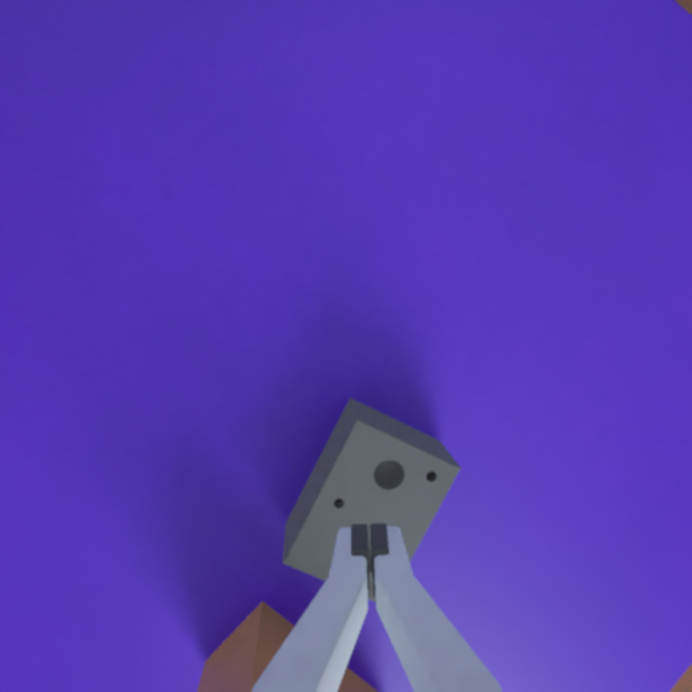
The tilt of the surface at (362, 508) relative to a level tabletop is 0°.
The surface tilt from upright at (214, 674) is 0°.
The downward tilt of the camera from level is 81°.
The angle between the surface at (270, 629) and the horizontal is 90°.
